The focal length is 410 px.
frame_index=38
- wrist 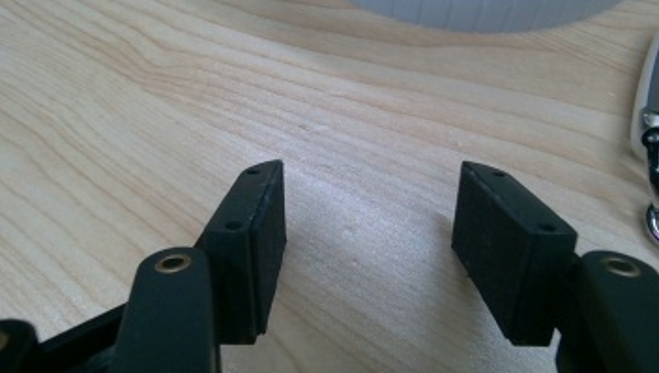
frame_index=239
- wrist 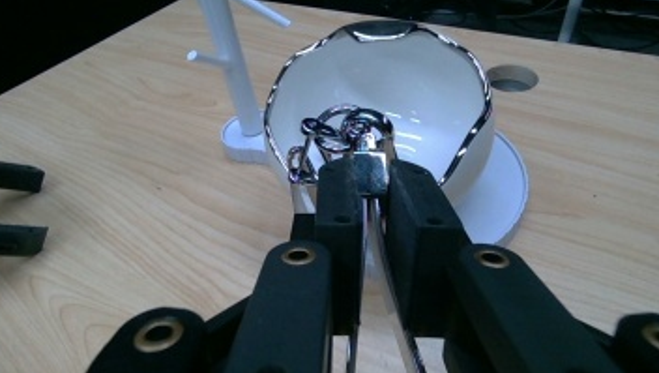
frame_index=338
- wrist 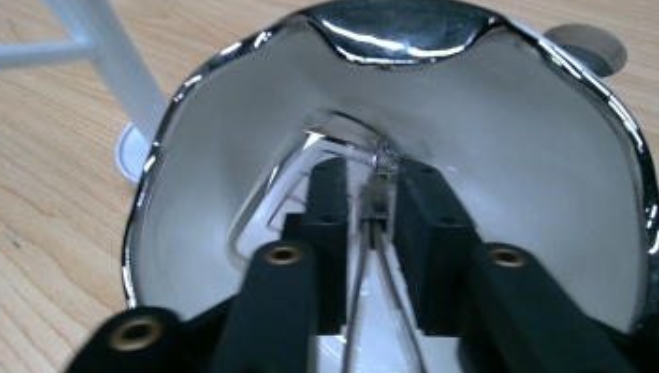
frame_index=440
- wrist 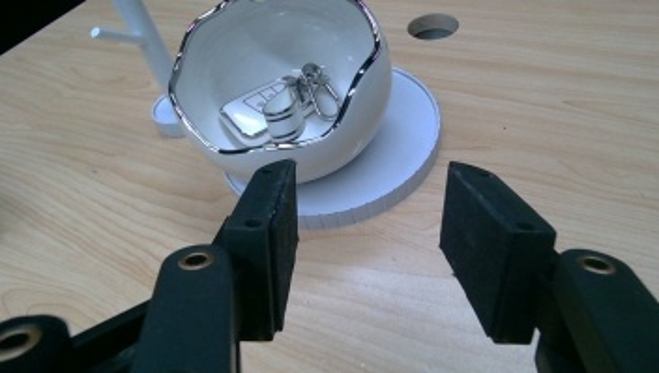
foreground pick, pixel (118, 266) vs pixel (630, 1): pixel (118, 266)
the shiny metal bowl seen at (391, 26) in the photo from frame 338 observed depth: 3.7 inches
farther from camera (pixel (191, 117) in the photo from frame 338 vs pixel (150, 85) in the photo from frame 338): pixel (150, 85) in the photo from frame 338
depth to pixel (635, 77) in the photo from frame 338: 9.0 inches
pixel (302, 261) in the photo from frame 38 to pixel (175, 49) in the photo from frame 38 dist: 3.7 inches
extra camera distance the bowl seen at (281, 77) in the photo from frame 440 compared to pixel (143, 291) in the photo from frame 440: 2.0 inches
